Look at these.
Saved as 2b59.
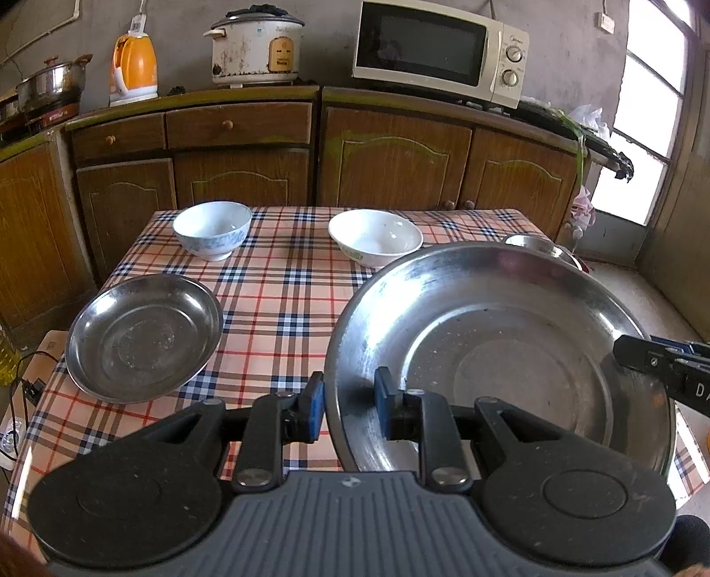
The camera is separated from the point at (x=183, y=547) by 4 cm.
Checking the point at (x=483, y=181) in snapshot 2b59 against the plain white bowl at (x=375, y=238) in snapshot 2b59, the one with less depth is the plain white bowl at (x=375, y=238) in snapshot 2b59.
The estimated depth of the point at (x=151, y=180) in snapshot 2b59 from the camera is 75 cm.
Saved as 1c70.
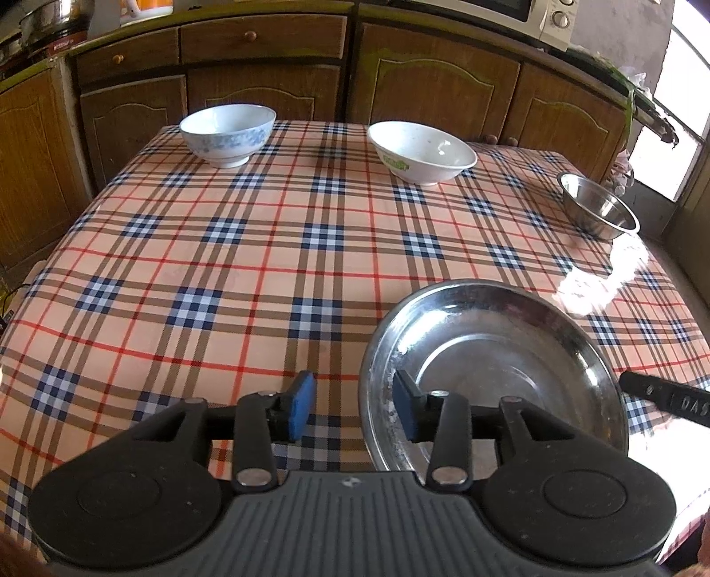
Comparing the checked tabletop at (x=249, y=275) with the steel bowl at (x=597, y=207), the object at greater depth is the steel bowl.
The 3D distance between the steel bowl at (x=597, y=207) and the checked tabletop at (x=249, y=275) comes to 58 cm.
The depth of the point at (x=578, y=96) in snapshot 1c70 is 56 cm.
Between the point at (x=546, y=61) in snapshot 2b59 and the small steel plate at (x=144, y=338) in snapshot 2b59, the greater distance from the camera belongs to the point at (x=546, y=61) in snapshot 2b59.
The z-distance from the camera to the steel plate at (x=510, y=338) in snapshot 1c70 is 25 cm.
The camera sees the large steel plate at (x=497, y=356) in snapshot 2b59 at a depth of 19 cm.
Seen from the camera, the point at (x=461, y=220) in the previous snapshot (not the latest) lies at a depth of 72 cm.
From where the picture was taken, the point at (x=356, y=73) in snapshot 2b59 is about 70 cm away.
